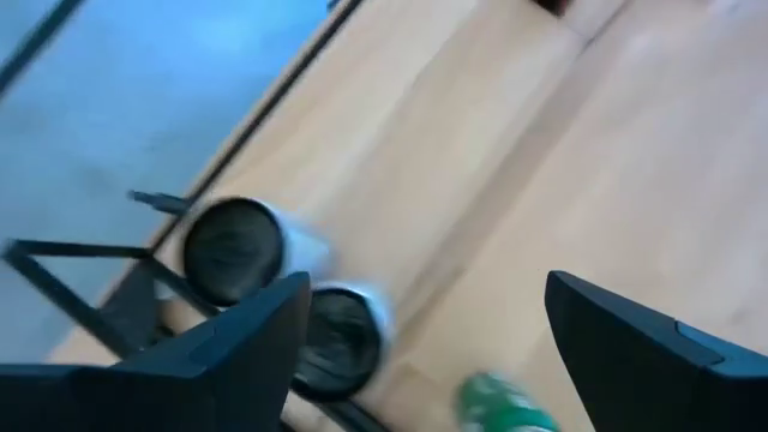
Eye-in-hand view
<question>Is the green aluminium can near 495,407 on the gripper's right or left side? Format: JSON</question>
<answer>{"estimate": "right"}</answer>
<question>What's the approach-axis offset to the green aluminium can near 495,407 from the fingertips, in metres? Format: JSON</question>
<answer>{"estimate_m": 0.122}</answer>
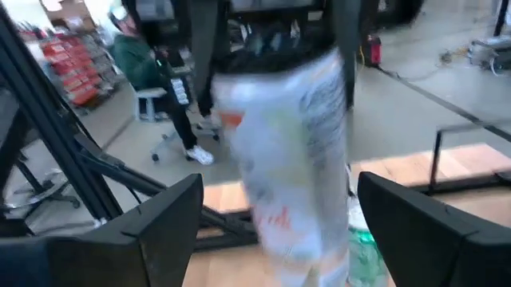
<question>Is the green Sprite can near 368,268 on the gripper's right or left side? Format: JSON</question>
<answer>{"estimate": "right"}</answer>
<question>What's the approach-axis offset to the green Sprite can near 368,268 from the fingertips, in metres? Format: JSON</question>
<answer>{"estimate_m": 0.163}</answer>
